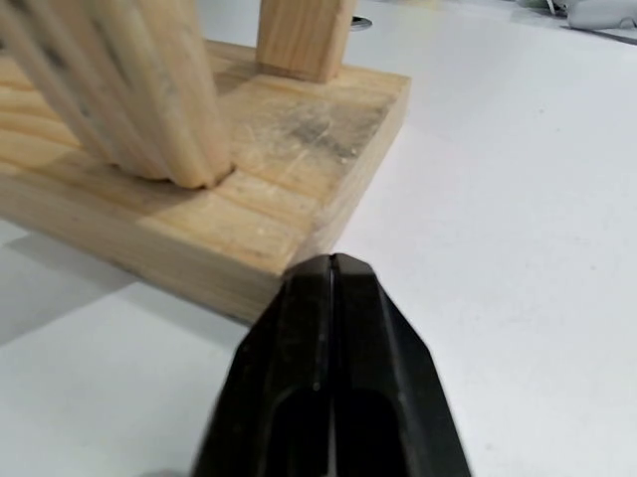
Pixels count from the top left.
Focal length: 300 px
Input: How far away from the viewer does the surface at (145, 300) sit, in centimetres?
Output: About 10.6 cm from the camera.
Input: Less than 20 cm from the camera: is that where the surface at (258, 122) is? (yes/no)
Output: yes
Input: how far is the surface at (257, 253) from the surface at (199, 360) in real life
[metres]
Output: Close to 0.039 m.
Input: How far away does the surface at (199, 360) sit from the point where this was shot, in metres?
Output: Around 0.093 m.
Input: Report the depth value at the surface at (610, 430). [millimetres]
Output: It's 81 mm away.
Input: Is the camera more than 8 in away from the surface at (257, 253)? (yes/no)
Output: no
